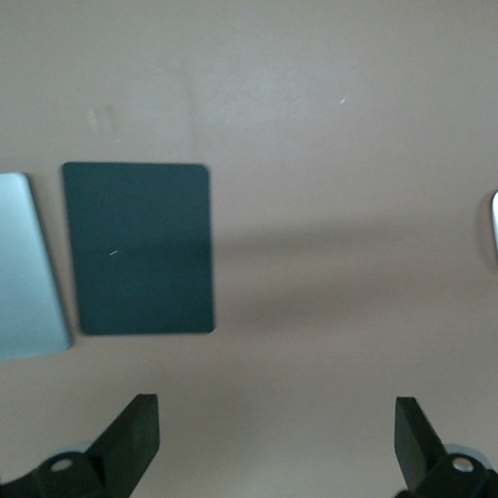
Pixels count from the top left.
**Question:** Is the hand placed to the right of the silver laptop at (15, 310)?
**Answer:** yes

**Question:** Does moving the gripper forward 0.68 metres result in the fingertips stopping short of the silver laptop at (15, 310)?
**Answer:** no

